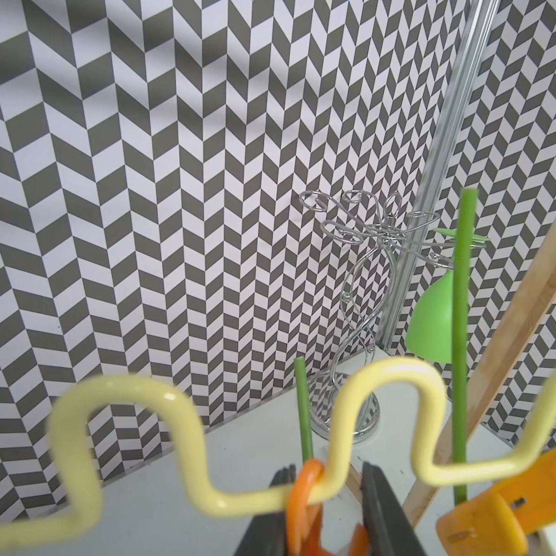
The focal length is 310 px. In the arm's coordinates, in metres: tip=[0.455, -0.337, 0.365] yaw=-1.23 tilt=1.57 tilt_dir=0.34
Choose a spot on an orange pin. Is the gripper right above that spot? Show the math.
Orange pin: pixel (301, 485)
Where the gripper would land: (312, 474)
Error right in the image ≈ -0.005 m
Error up in the image ≈ -0.013 m
Image right, in the arm's axes = (cos(yaw), sin(yaw)) = (cos(-1.23), sin(-1.23)) = (0.334, -0.942)
Image up, in the arm's axes = (-sin(yaw), cos(yaw)) = (0.942, 0.334)
Move = error right × image right + error up × image up = -0.005 × (0.334, -0.942) + (-0.013) × (0.942, 0.334) = (-0.014, 0.000) m
New position = tip + move = (0.455, -0.337) + (-0.014, 0.000) = (0.441, -0.337) m
Length of the move = √((-0.014)² + 0.000²) = 0.014 m
Lined up (within 0.02 m)? 0.014 < 0.02, so yes
